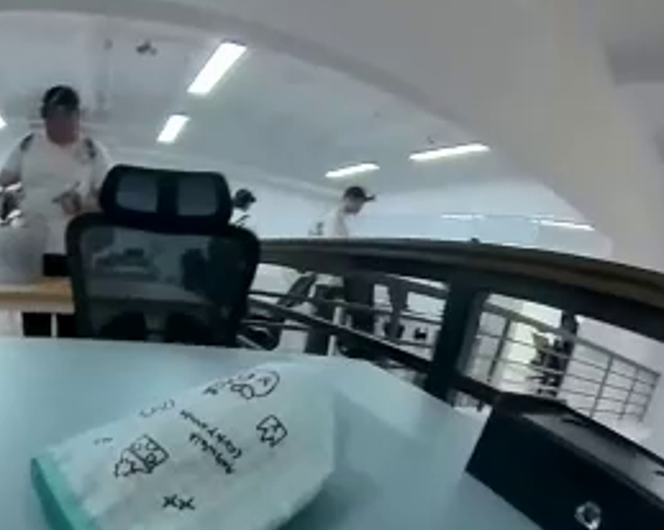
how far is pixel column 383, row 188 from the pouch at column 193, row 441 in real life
~632 cm
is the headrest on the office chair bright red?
No, the headrest is black.
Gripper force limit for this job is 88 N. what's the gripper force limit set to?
The gripper force limit is 88 N.
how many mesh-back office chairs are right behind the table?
There's one mesh-back chair right behind the table.
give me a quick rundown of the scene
It's a bright indoor space with ceiling strip lights, and a pale tabletop in front holding a soft printed package and a dark box. Behind it are an office chair, a dark railing and a few people standing around.
